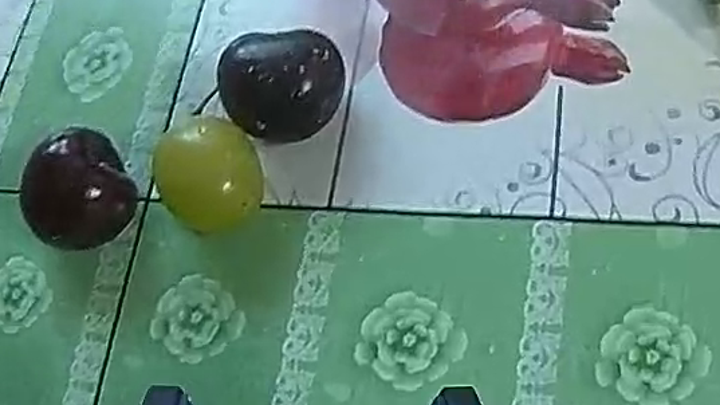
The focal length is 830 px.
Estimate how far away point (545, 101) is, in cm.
17.7
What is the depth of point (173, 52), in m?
0.22
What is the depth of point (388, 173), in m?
0.18
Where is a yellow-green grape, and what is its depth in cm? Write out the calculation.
Pixel: (204, 156)
Edge pixels: (181, 119), (234, 225)
Apparent size = sqrt((234 - 181)**2 + (225 - 119)**2) = 119 px
Actual size ~ 2.6 cm
Depth = focal length * actual size / apparent size = 830 * 2.6 / 119 = 18.1 cm
